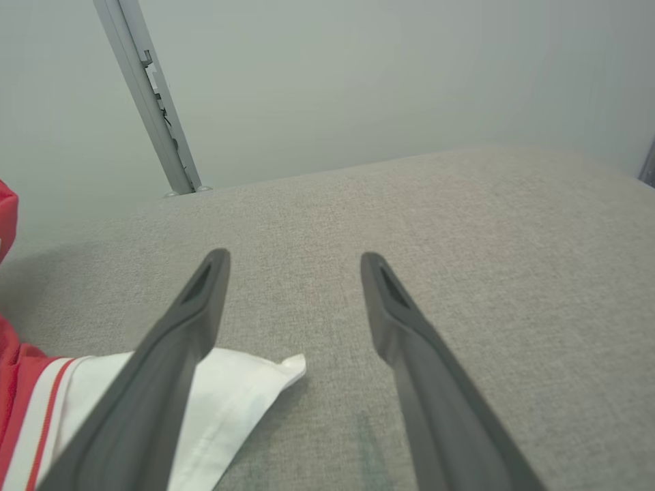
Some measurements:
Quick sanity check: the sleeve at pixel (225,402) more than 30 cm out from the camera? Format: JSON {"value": false}
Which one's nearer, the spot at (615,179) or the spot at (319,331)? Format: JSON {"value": "spot at (319,331)"}
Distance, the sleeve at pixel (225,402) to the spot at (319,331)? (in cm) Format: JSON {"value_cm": 6.9}
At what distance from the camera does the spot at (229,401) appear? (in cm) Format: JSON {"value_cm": 14.6}
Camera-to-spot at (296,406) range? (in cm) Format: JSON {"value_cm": 16.5}
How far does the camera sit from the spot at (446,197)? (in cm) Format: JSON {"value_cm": 30.6}
